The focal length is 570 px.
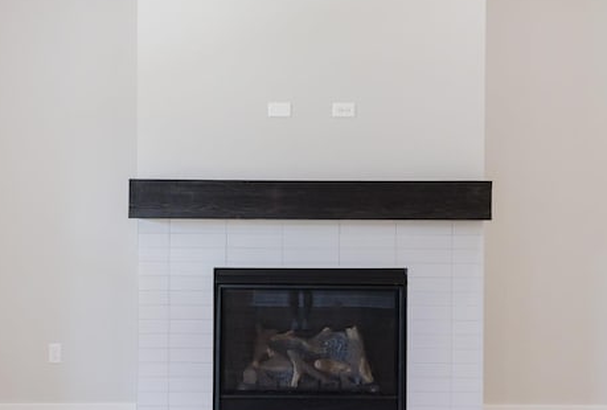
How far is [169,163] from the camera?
283 cm

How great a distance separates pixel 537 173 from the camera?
3.33m

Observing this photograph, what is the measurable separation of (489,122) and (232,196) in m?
1.60

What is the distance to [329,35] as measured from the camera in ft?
9.30

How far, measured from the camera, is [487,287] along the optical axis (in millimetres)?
3312

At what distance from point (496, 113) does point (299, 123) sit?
1258 millimetres

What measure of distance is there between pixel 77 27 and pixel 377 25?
1.76 m

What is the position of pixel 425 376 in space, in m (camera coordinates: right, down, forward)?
(0.60, 0.84, 2.80)

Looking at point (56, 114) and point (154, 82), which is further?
point (56, 114)

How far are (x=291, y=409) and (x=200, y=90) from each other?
5.29ft

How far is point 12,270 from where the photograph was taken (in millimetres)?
3322

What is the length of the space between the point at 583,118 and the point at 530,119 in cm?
31

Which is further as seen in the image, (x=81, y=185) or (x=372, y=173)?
(x=81, y=185)

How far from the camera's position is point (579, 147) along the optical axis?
131 inches

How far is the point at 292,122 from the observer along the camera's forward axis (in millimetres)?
2835

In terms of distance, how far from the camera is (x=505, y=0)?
336cm

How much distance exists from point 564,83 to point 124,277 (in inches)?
110

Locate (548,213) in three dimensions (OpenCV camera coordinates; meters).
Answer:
(1.42, 0.05, 3.33)

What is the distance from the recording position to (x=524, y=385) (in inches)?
130

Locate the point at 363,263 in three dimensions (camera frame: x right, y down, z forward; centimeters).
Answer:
(29, 29, 283)
